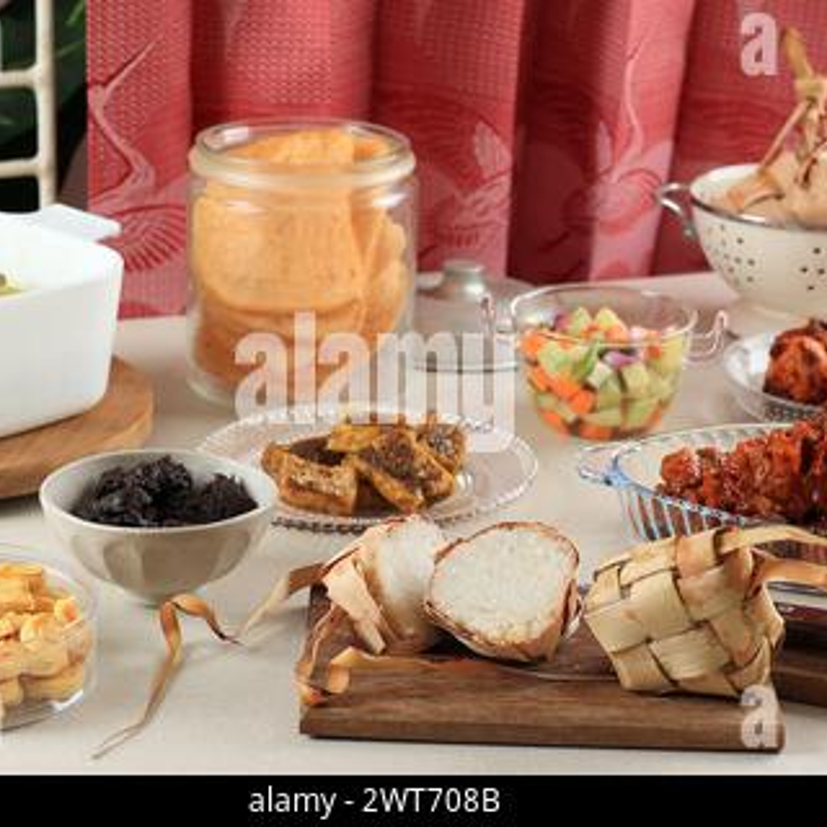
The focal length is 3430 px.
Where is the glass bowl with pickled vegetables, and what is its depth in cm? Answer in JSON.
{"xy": [603, 355], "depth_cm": 213.2}
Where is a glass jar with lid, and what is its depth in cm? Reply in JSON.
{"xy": [295, 251], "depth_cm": 213.8}
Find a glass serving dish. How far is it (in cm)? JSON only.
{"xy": [474, 479], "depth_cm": 205.7}
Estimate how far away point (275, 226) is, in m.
2.139
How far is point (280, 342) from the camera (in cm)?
215.8
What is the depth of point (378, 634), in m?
1.815
